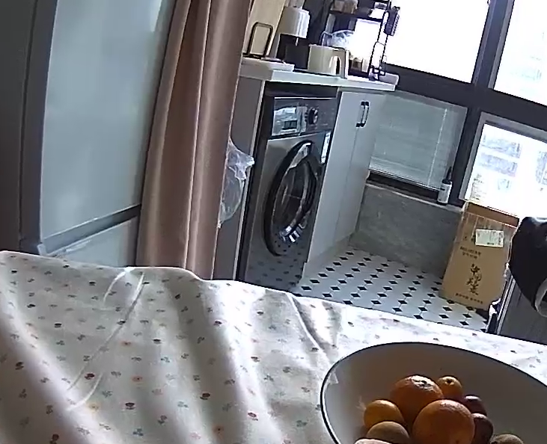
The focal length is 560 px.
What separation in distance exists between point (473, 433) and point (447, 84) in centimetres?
268.1

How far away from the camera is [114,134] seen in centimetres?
112.9

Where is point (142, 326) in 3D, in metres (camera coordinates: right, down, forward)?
(-0.114, 0.087, 0.465)

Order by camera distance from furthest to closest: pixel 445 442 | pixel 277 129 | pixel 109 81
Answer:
pixel 277 129, pixel 109 81, pixel 445 442

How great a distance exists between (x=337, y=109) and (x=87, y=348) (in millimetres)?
1944

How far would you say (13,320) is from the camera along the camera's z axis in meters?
0.418

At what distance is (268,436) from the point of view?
340 millimetres

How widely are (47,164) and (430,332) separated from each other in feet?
2.475

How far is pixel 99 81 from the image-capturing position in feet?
3.414

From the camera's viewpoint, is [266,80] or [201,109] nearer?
[201,109]

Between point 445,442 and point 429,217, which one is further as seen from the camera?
point 429,217

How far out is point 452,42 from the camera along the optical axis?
272.3 cm

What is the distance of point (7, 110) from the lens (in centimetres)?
95.0

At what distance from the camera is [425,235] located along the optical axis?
2.797 m

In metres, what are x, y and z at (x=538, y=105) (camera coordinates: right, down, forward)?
(1.299, -0.633, 2.542)

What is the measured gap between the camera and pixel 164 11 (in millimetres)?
1154

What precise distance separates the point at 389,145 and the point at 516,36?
0.910 m

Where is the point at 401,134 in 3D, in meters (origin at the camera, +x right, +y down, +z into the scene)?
(0.674, -0.482, 2.929)

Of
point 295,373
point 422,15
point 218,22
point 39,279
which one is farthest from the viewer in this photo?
point 422,15

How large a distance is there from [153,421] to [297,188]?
1.733 m

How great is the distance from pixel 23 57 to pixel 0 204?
0.923 ft

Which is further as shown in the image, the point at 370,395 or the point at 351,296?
the point at 351,296

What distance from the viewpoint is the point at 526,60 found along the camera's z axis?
2532 mm
